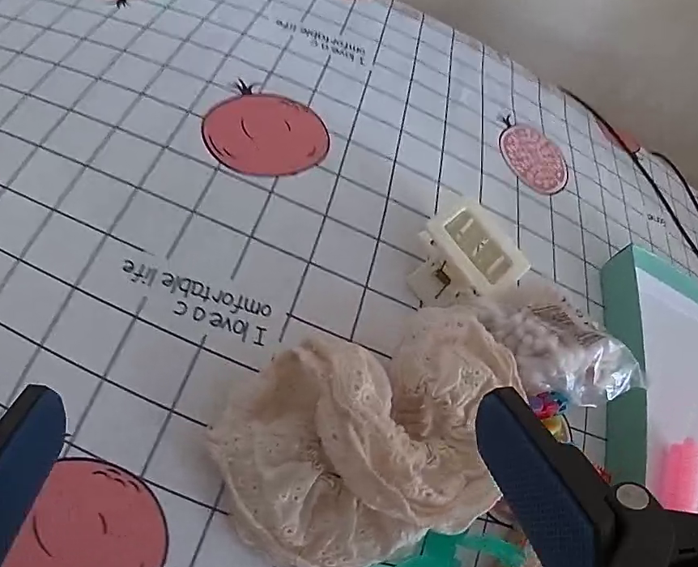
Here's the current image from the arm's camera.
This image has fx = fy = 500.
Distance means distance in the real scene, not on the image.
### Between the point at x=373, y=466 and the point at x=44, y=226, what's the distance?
6.5 inches

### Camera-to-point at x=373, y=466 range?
5.9 inches

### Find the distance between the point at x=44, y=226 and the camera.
7.3 inches

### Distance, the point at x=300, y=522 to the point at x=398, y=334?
4.0 inches

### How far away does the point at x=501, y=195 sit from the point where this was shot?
11.9 inches

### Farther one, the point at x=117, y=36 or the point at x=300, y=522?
the point at x=117, y=36

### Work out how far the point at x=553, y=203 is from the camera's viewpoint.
12.6 inches

